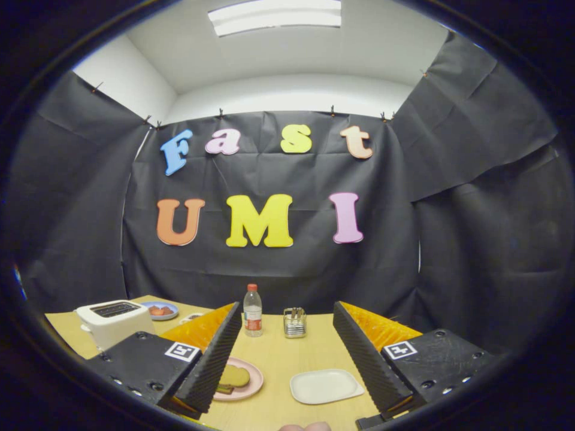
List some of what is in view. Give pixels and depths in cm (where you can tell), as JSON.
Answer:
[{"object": "blue plate", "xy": [172, 315], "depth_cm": 57.8}, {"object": "small metal holder", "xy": [294, 323], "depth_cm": 54.9}, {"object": "red cap", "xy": [252, 287], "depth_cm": 57.2}, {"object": "white toaster", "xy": [114, 320]}, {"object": "pink plate", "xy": [253, 385]}, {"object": "white tray", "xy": [326, 385]}]

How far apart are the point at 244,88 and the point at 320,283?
187.7 cm

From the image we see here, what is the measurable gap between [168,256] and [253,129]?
102.9cm

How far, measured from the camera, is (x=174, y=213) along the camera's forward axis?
0.98 metres

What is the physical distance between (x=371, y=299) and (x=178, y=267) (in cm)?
105.9

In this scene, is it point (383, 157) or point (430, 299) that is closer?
point (430, 299)

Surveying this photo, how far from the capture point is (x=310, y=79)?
136.4 cm

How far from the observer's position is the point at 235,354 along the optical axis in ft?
1.29

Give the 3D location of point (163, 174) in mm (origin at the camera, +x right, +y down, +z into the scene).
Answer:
(-818, -311, 1046)

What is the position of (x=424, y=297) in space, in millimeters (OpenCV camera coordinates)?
(709, 487, 721)

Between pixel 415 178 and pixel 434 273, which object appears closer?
pixel 434 273

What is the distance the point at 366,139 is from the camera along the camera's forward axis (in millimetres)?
1086

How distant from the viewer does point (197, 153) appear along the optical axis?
1.08 m

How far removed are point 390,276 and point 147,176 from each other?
5.311 feet

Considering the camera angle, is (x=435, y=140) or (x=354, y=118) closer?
(x=435, y=140)

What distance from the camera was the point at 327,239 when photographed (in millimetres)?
956

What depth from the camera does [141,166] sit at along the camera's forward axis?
3.218 feet

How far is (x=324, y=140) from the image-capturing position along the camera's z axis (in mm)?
1097
